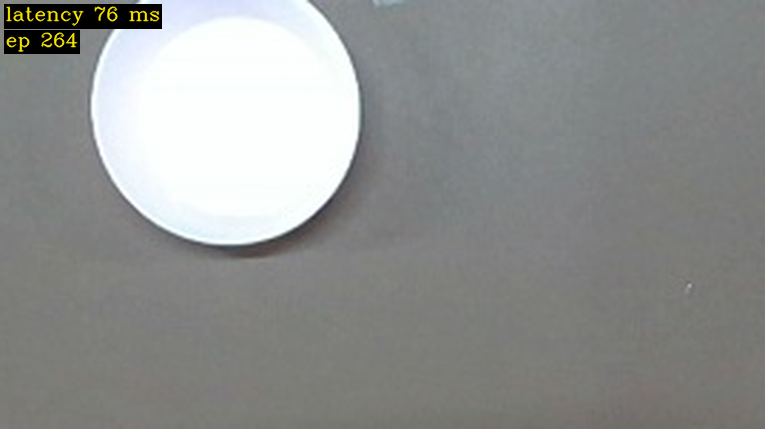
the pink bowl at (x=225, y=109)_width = 126 mm
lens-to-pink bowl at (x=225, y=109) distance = 523 mm
